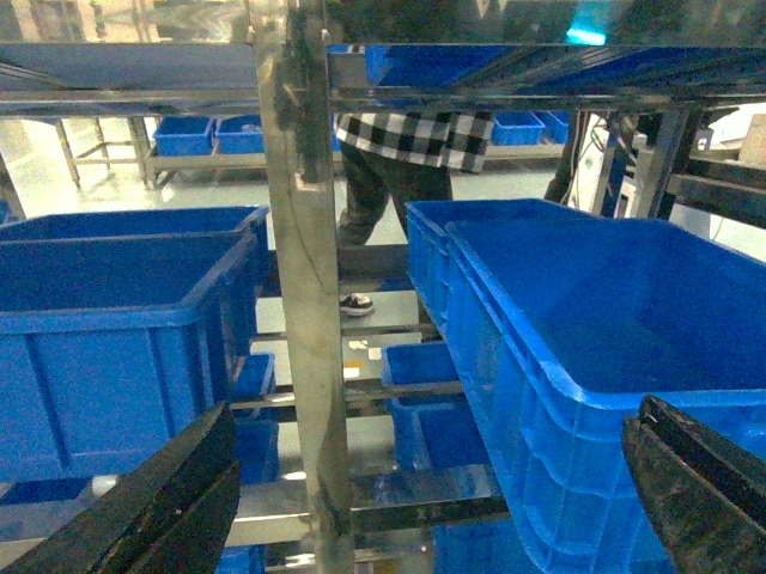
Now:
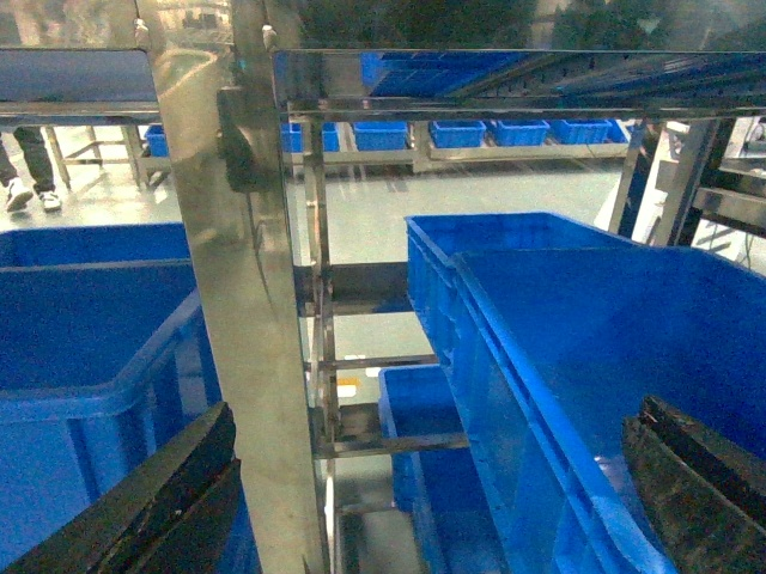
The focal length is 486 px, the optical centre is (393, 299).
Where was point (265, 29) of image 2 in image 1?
[323, 32]
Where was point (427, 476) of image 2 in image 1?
[426, 434]
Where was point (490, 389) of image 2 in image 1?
[476, 325]
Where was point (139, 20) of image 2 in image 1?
[249, 26]
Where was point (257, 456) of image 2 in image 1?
[303, 329]
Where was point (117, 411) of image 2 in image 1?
[185, 323]
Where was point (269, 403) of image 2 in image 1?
[313, 287]
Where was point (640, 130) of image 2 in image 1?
[619, 124]
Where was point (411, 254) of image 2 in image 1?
[411, 235]
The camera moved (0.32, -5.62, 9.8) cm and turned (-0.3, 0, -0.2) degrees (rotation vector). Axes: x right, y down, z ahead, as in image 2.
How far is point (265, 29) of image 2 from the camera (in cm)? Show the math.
Match in image 1: (323, 32)
Lens distortion: small
Corrected for the turn = (323, 32) rotated by (0.3, 0, 0.2) degrees = (324, 28)
Parallax in x = 324 - 265 = 59 px
Pixels from centre = 324 - 393 = -69 px
Depth = (focal length × move right - pixels from centre × move ahead) / parallax = (486 × 0.32 - (-69) × 9.8) / 59 = (155.52 - (-676.2)) / 59 = 831.72 / 59 = 14.1 cm
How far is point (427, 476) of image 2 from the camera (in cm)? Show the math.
Match in image 1: (426, 434)
Lens distortion: small
Corrected for the turn = (426, 434) rotated by (0.3, 0, 0.2) degrees = (425, 431)
Parallax in y = 431 - 476 = -45 px
Pixels from centre = 431 - 299 = 132 px
Depth = (focal length × move down - pixels from centre × move ahead) / parallax = (486 × (-5.62) - 132 × 9.8) / (-45) = (-2731.32 - 1293.6) / (-45) = -4024.92 / (-45) = 89.4 cm
